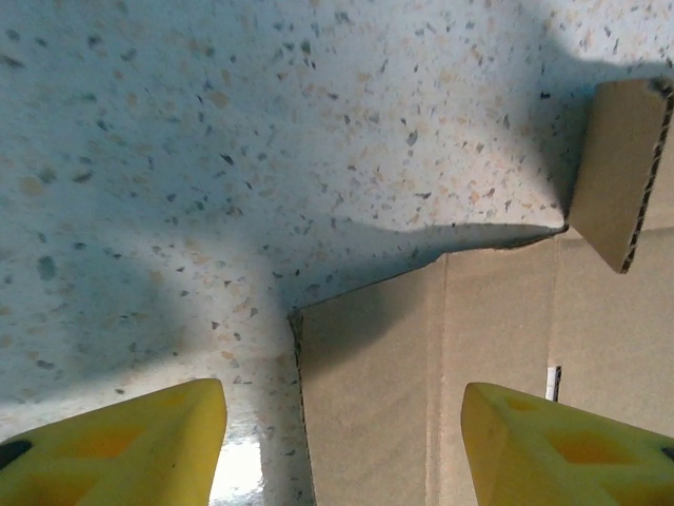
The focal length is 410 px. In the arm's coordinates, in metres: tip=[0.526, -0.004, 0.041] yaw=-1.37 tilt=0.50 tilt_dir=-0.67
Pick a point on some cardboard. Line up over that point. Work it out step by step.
Cardboard: pixel (392, 350)
Spot straight below the gripper: (309, 361)
Gap right in the picture ≈ 0.027 m
Gap up in the picture ≈ -0.001 m
Picture right, in the arm's axes = (cos(yaw), sin(yaw)) = (cos(-1.37), sin(-1.37)) = (0.199, -0.980)
Picture up, in the arm's axes = (-sin(yaw), cos(yaw)) = (0.980, 0.199)
Move = gap right * picture right + gap up * picture up = 0.027 * (0.199, -0.980) + (-0.001) * (0.980, 0.199) = (0.004, -0.027) m
New position = tip + move = (0.526, -0.004) + (0.004, -0.027) = (0.530, -0.031) m
Distance to move = sqrt(0.004^2 + (-0.027)^2) = 0.027 m
Lined up already (within 0.02 m)? 0.027 >= 0.02, so no
